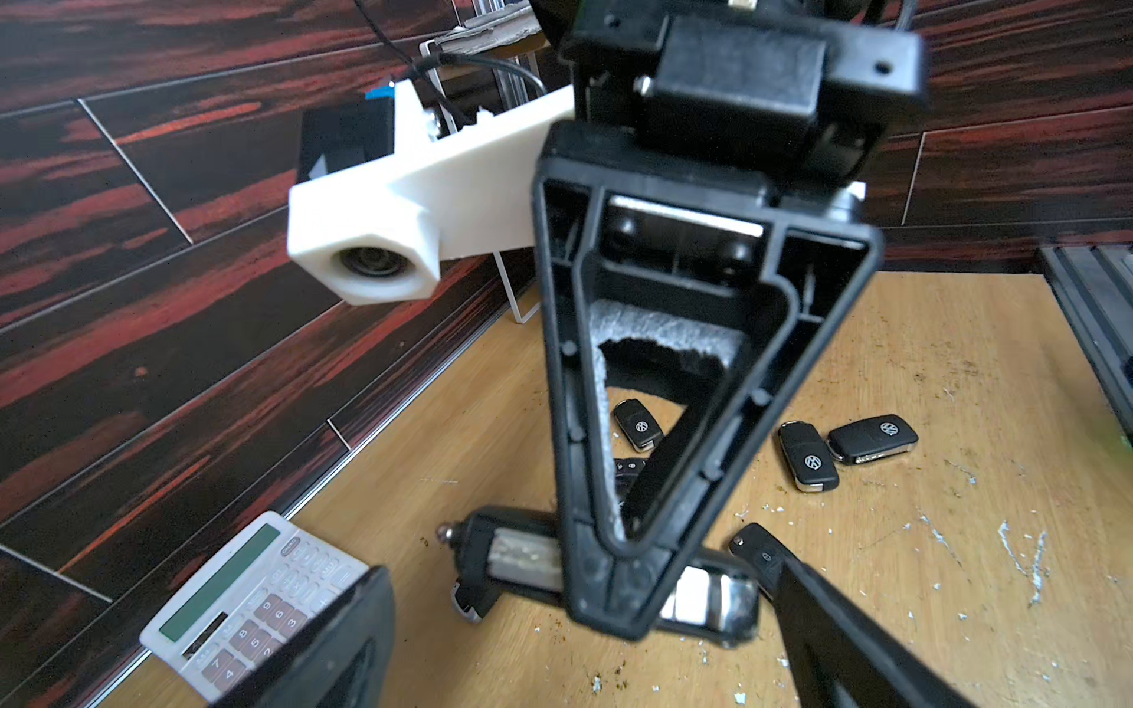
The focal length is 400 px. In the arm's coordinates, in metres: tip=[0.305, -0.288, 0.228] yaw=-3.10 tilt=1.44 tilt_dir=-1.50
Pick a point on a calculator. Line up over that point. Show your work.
Calculator: pixel (245, 613)
Going straight down, the gripper lands at: (581, 582)
Gap right in the image ≈ -0.344 m
Gap up in the image ≈ 0.116 m (measured in the arm's xy plane; from this camera angle, the point appears below the landing spot)
Image right, in the arm's axes = (cos(yaw), sin(yaw)) = (cos(-3.10), sin(-3.10)) = (-0.999, -0.042)
Image up, in the arm's axes = (-sin(yaw), cos(yaw)) = (0.042, -0.999)
Move = gap right · image right + gap up · image up = -0.344 · (-0.999, -0.042) + 0.116 · (0.042, -0.999) = (0.349, -0.101) m
New position = tip + move = (0.305, -0.288) + (0.349, -0.101) = (0.654, -0.389) m
Length of the move = √(0.349² + (-0.101)²) = 0.363 m
Already lined up (within 0.02 m)? 0.363 ≥ 0.02, so no
